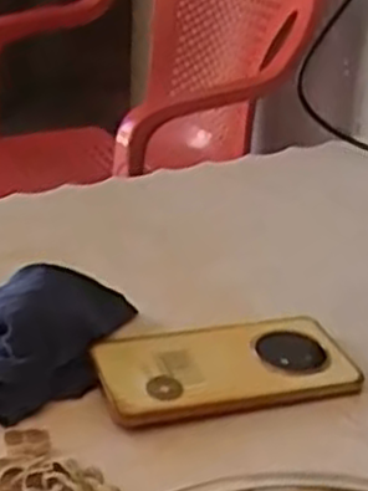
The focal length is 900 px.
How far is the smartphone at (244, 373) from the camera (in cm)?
58.9
